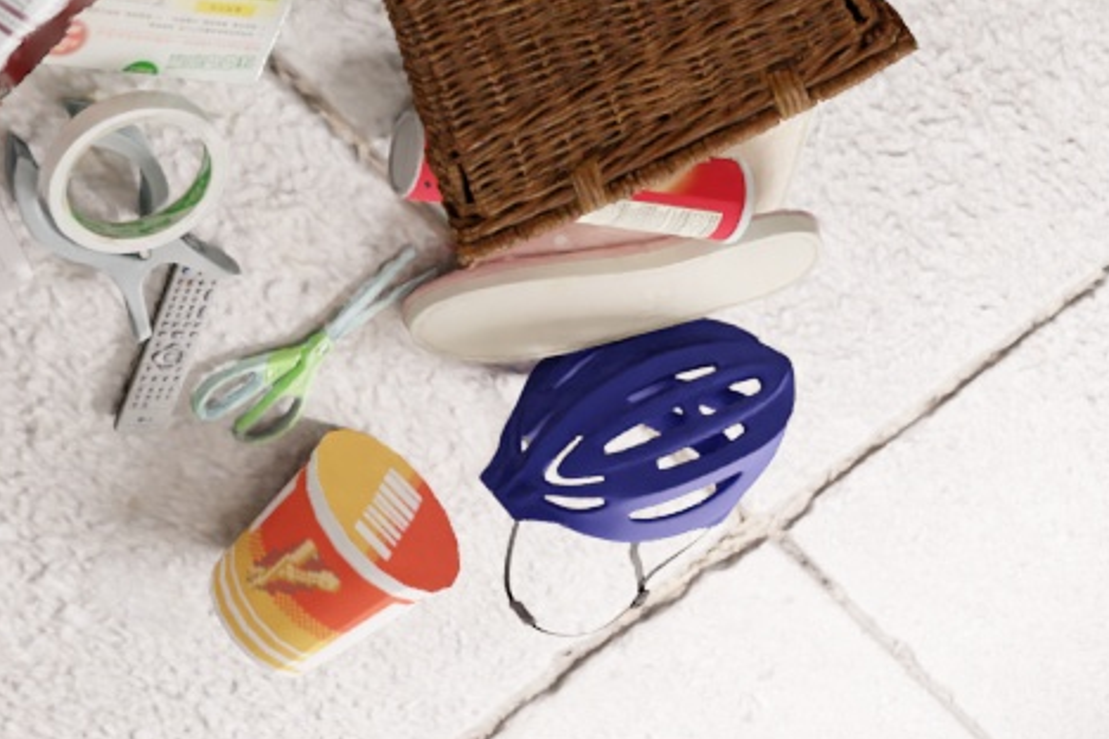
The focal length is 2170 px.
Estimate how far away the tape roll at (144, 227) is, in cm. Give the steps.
Opposite edges: (44, 176), (216, 175)
Physical size across the line of sight ≈ 8.9 cm
Size in the image = sqrt((216 - 44)^2 + (176 - 175)^2) = 172 px
Distance from the camera = focal length * physical size / size in the image = 2170 * 8.9 / 172 = 112.3 cm
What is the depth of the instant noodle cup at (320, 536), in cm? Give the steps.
Opposite edges: (419, 473), (244, 650)
Physical size across the line of sight ≈ 16.0 cm
Size in the image = sqrt((419 - 244)^2 + (650 - 473)^2) = 249 px
Distance from the camera = focal length * physical size / size in the image = 2170 * 16.0 / 249 = 139.4 cm
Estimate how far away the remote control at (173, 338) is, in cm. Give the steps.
Opposite edges: (195, 269), (138, 431)
Physical size across the line of sight ≈ 10.0 cm
Size in the image = sqrt((195 - 138)^2 + (431 - 269)^2) = 172 px
Distance from the camera = focal length * physical size / size in the image = 2170 * 10.0 / 172 = 126.2 cm
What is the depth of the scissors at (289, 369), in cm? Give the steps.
Opposite edges: (194, 416), (433, 269)
Physical size across the line of sight ≈ 17.3 cm
Size in the image = sqrt((433 - 194)^2 + (416 - 269)^2) = 281 px
Distance from the camera = focal length * physical size / size in the image = 2170 * 17.3 / 281 = 133.6 cm
